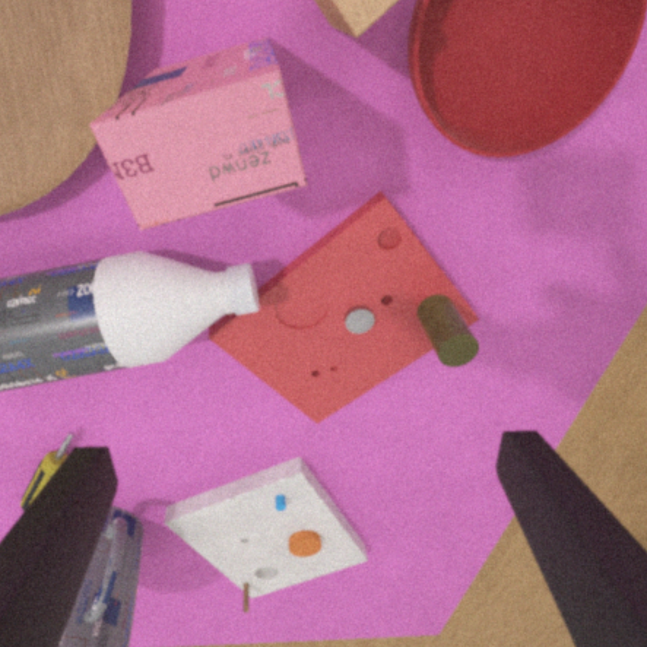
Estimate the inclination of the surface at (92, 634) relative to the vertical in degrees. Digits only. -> 1
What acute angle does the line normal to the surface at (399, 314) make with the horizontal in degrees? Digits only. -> 90
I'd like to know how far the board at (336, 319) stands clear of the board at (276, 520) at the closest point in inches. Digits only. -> 2
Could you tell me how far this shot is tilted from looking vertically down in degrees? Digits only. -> 36
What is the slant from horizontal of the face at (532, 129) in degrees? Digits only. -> 78
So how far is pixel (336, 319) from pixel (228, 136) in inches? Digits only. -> 8
